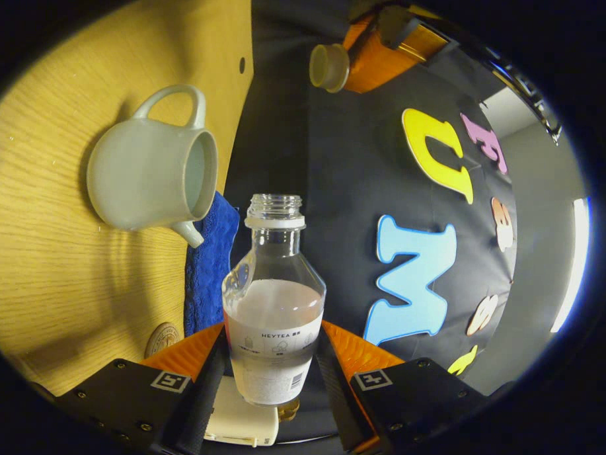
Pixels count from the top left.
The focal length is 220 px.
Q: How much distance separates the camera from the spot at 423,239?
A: Roughly 19.0 inches.
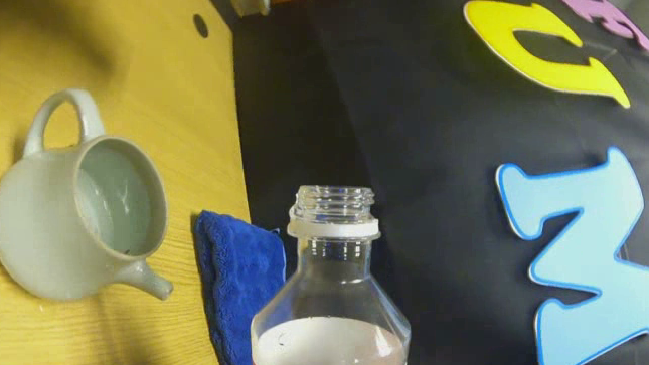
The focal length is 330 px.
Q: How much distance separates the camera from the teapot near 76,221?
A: Roughly 3.7 inches.
